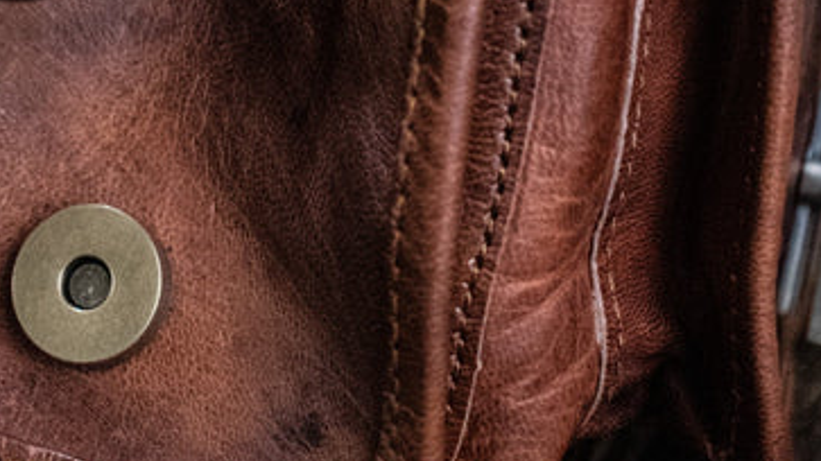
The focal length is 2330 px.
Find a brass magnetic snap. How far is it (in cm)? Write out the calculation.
Location: (87, 285)
Edge pixels: (59, 360), (116, 209)
Span in the image = sqrt((116 - 59)^2 + (360 - 209)^2) = 161 px
Physical span: about 1.9 cm
Distance from the camera = focal length * physical span / span in the image = 2330 * 1.9 / 161 = 27.5 cm
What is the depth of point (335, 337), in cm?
26.8
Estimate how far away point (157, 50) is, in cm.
27.6
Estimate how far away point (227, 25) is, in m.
0.275
